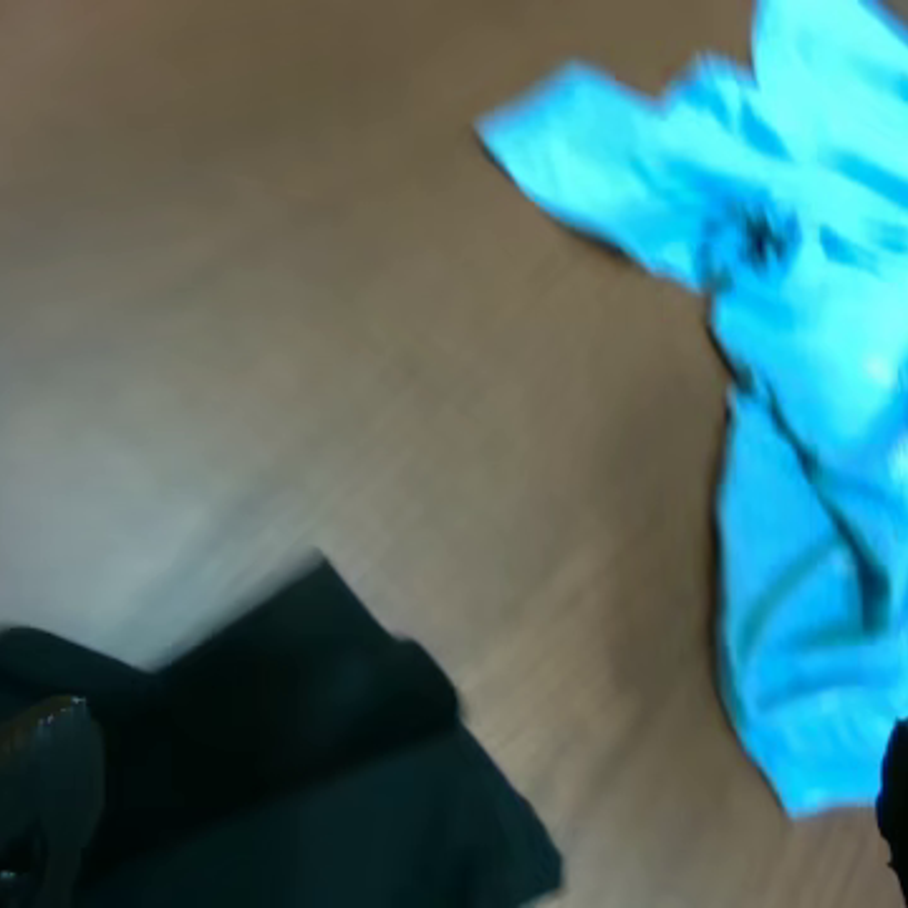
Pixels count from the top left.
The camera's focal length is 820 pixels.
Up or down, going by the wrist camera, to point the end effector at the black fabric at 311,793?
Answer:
down
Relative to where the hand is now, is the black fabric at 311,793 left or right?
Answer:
left
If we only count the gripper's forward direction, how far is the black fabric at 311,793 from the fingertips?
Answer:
approx. 14.6 cm
